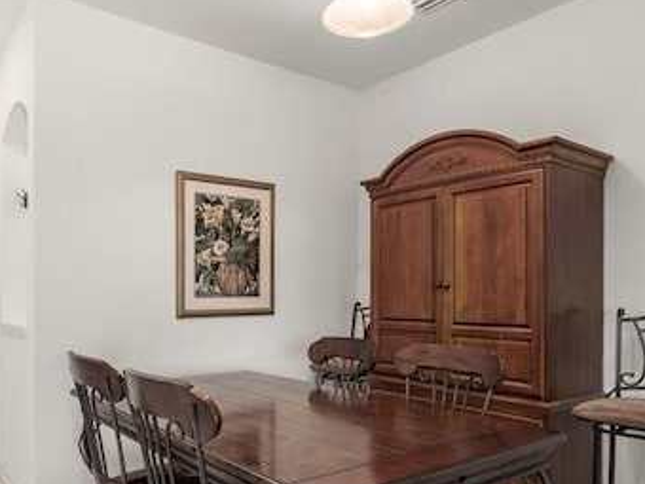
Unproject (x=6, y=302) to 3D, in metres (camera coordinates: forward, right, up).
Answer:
(3.38, -2.08, -0.40)

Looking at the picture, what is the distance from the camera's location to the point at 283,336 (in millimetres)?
3856

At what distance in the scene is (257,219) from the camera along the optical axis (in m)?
3.76

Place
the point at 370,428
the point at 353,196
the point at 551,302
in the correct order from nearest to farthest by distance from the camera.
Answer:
the point at 370,428, the point at 551,302, the point at 353,196

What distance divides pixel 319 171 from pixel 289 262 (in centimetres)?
75

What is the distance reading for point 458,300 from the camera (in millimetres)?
3019

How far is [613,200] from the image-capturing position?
3.06 m

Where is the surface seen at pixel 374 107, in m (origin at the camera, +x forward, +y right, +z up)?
(4.45, 0.37, 1.00)

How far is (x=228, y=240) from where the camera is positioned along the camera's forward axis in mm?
3589

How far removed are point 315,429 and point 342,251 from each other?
8.39 ft

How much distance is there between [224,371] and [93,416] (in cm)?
153

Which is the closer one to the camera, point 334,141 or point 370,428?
point 370,428

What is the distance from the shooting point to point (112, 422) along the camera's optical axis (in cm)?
193

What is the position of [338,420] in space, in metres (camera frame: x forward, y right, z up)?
(1.96, 0.05, -0.65)

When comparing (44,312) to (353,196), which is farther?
(353,196)

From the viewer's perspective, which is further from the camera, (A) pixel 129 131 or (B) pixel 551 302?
(A) pixel 129 131

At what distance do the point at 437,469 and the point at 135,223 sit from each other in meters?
2.33

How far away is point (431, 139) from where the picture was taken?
10.5ft

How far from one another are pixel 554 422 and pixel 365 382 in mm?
926

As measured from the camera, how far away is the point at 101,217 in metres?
3.00

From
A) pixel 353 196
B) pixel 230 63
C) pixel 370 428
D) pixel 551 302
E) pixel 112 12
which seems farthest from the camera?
pixel 353 196

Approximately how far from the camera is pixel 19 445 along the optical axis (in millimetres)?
2903

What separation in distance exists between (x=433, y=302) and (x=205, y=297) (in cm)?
138
